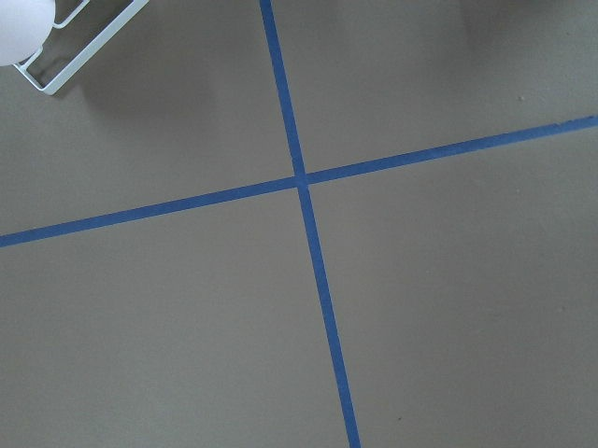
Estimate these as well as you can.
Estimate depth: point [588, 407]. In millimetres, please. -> Roughly 392 mm.
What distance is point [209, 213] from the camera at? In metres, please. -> Roughly 0.391 m.
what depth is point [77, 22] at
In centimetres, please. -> Roughly 38.5 cm.
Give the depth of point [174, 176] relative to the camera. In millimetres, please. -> Roughly 390 mm.
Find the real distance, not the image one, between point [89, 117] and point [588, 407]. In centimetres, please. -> Roughly 52.2 cm.
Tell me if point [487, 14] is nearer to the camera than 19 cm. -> No.
